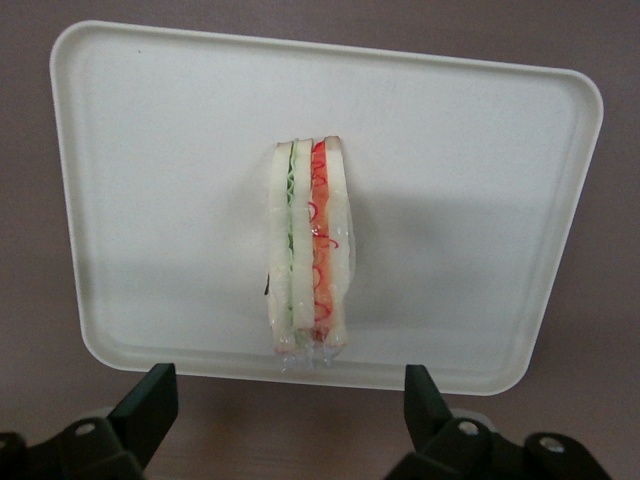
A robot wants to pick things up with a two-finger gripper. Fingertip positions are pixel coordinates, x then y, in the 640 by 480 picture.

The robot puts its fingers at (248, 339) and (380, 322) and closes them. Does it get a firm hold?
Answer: Yes

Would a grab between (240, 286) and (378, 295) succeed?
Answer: Yes

